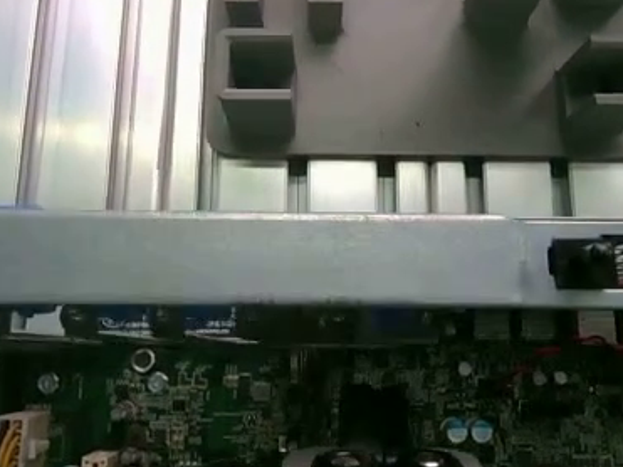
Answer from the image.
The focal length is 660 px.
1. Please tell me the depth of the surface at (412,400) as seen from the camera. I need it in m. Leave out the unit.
0.261
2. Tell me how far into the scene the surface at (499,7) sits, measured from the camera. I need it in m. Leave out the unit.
0.294
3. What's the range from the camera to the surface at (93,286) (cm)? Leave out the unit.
11.8
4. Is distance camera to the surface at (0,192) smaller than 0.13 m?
no
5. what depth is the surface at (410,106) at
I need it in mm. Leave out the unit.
303
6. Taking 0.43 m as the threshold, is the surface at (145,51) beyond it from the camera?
no
